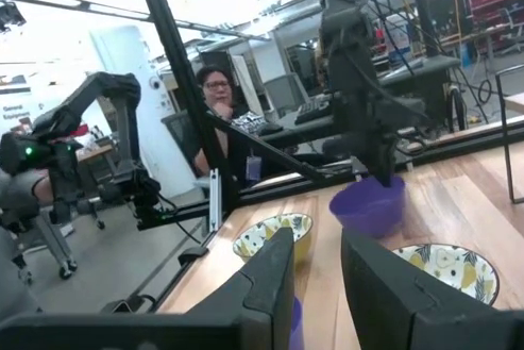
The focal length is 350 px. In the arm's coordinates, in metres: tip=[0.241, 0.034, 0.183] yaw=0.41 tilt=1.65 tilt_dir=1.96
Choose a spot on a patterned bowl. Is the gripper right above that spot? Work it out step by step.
Patterned bowl: pixel (449, 262)
Going straight down, the gripper lands: below the image
Gap right in the image ≈ 0.114 m
Gap up in the image ≈ 0.197 m
Image right, in the arm's axes = (cos(yaw), sin(yaw)) = (cos(0.41), sin(0.41)) = (0.917, 0.399)
Image up, in the arm's axes = (-sin(yaw), cos(yaw)) = (-0.399, 0.917)
Move = gap right · image right + gap up · image up = 0.114 · (0.917, 0.399) + 0.197 · (-0.399, 0.917) = (0.026, 0.226) m
Target = tip + move = (0.241, 0.034) + (0.026, 0.226) = (0.267, 0.260) m
Distance to move = √(0.026² + 0.226²) = 0.227 m
Lined up (within 0.02 m)? 0.227 ≥ 0.02, so no
